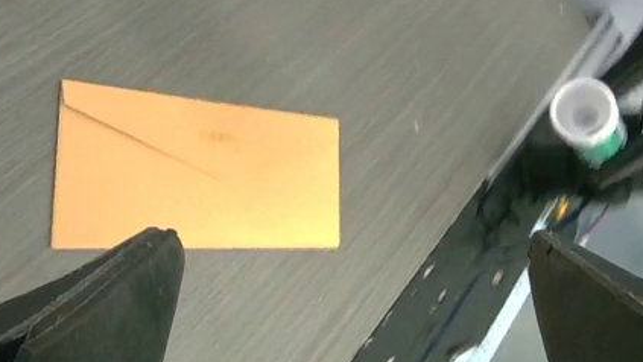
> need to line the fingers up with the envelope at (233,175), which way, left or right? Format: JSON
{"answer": "left"}
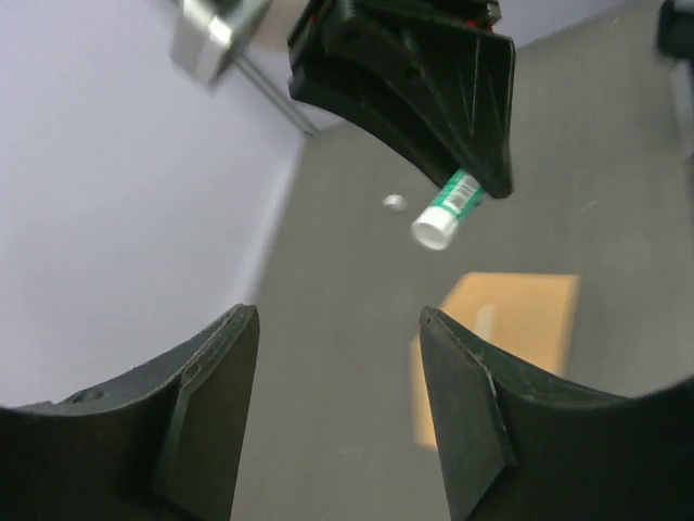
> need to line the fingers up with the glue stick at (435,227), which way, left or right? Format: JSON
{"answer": "right"}
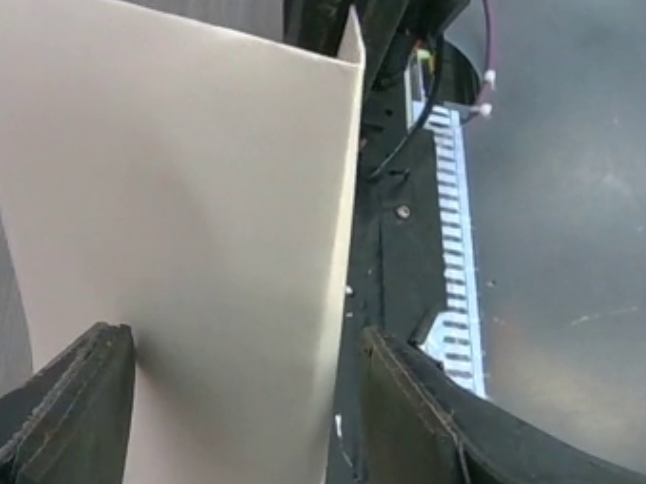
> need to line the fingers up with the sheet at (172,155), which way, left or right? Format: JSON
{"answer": "left"}
